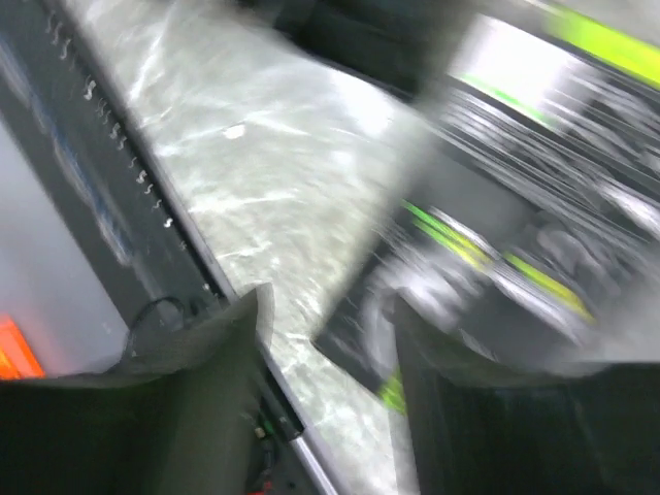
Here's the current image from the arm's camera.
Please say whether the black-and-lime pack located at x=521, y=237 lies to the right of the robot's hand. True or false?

true

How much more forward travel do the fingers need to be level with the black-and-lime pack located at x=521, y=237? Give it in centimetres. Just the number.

2.3

